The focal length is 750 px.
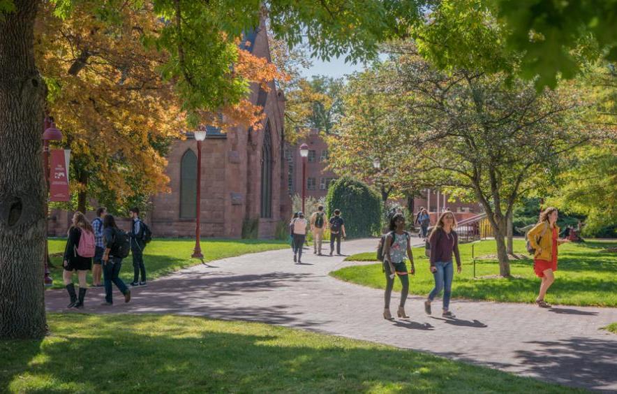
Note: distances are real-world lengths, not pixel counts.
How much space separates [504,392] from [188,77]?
23.2 feet

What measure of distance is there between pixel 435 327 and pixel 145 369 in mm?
5237

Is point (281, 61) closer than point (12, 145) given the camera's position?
No

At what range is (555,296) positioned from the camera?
1483 centimetres

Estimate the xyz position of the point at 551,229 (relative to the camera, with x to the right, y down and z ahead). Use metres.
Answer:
(4.54, 0.61, 14.01)

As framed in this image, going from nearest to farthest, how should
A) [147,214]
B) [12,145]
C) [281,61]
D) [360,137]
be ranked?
[12,145] < [360,137] < [147,214] < [281,61]

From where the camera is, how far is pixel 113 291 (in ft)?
54.6

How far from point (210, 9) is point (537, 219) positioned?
132 feet

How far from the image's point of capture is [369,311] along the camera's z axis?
13.2 meters

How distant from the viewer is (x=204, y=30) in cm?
1114

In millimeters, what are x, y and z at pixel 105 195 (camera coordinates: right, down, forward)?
(-7802, -40, 28781)

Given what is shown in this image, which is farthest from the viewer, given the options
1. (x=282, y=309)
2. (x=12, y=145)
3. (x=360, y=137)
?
(x=360, y=137)

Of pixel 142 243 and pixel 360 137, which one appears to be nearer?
pixel 142 243

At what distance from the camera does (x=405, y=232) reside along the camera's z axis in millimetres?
12367

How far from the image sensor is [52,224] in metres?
44.6

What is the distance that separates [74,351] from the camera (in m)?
8.55

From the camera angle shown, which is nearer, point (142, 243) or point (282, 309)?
point (282, 309)

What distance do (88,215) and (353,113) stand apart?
69.6 ft

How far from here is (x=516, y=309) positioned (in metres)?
13.4

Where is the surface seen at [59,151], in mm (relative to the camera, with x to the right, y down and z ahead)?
(-5484, -1008, 16484)

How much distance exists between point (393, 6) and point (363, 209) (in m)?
33.5

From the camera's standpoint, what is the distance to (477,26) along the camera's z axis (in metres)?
11.2

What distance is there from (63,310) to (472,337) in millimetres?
7122
